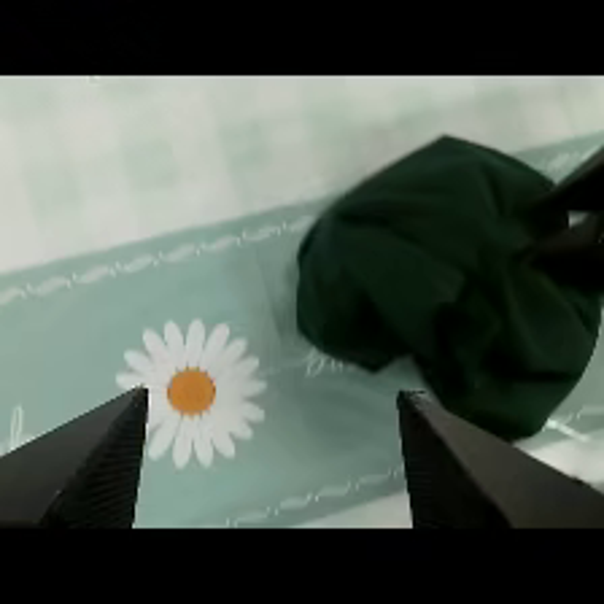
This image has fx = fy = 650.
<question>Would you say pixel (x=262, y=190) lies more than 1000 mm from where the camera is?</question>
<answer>No.</answer>
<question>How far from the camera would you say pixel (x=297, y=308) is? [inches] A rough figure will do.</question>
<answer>Looks like 21 in.</answer>
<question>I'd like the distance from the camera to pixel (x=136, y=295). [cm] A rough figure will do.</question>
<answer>Estimated at 51 cm.</answer>
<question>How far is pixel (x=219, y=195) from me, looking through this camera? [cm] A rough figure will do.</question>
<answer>Its depth is about 53 cm.</answer>
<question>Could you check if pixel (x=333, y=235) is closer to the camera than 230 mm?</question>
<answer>No.</answer>
